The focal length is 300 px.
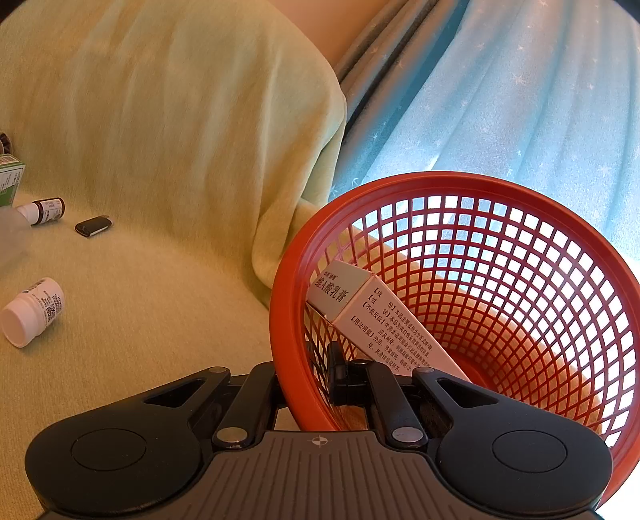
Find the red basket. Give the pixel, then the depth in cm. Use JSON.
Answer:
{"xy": [520, 192], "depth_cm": 15.7}

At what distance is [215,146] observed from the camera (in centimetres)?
36.5

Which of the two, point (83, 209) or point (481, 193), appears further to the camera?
point (83, 209)

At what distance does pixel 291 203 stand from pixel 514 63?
0.588 m

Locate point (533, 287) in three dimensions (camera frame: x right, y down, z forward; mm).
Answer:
(157, 2, 191)

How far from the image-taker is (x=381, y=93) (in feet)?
1.724

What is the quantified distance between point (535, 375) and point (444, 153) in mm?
510

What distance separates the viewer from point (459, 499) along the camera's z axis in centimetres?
3.9

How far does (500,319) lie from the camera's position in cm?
22.6

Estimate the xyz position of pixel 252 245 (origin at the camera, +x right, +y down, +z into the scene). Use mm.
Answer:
(-118, -62, 470)

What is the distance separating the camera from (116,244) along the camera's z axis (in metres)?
0.326

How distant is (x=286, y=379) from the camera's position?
0.087 metres

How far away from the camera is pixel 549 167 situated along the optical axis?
41.2cm

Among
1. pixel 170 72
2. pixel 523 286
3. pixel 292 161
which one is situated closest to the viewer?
pixel 523 286

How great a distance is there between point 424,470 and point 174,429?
5.3 centimetres

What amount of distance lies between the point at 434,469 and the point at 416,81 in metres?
0.688

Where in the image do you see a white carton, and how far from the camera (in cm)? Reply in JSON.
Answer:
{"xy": [376, 315], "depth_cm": 13.4}

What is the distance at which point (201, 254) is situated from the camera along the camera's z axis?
1.418ft

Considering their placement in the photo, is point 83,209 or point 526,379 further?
point 83,209
